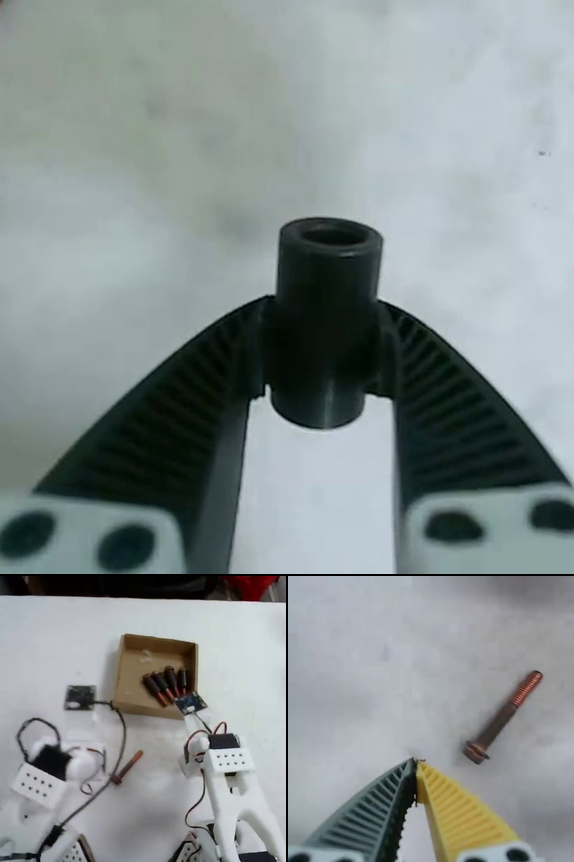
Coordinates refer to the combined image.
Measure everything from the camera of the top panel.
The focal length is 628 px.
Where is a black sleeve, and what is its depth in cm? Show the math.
Location: (328, 270)
Edges: (321, 218), (325, 429)
Size in the image = √((325 - 321)² + (429 - 218)²) = 211 px
Actual size ≈ 4.1 cm
Distance from the camera = focal length · actual size / size in the image = 628 · 4.1 / 211 = 12.2 cm
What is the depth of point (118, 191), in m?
0.145
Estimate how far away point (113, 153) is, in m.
0.142
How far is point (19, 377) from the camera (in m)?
0.158
